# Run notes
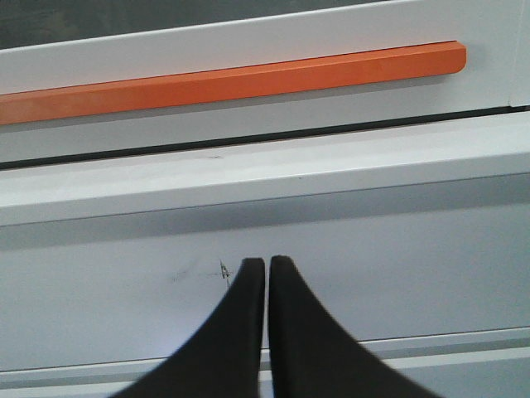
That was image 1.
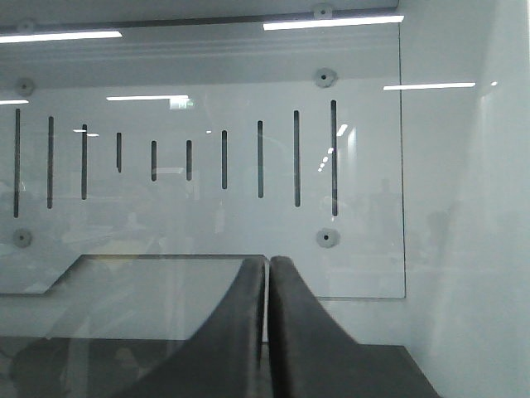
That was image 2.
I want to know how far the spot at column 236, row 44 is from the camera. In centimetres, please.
112.0 cm.

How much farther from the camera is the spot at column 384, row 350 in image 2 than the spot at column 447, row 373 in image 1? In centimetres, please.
63.8 cm.

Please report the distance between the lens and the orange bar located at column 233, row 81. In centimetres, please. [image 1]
34.6 cm.

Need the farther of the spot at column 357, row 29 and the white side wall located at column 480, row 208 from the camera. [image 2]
The spot at column 357, row 29.

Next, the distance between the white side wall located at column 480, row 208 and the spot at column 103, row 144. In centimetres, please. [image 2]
92.9 cm.

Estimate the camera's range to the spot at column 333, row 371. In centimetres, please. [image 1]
6.4 cm.

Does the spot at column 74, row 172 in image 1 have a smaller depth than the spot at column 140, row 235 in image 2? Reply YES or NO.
YES.

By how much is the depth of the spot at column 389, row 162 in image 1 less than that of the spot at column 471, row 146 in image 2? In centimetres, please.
39.2 cm.

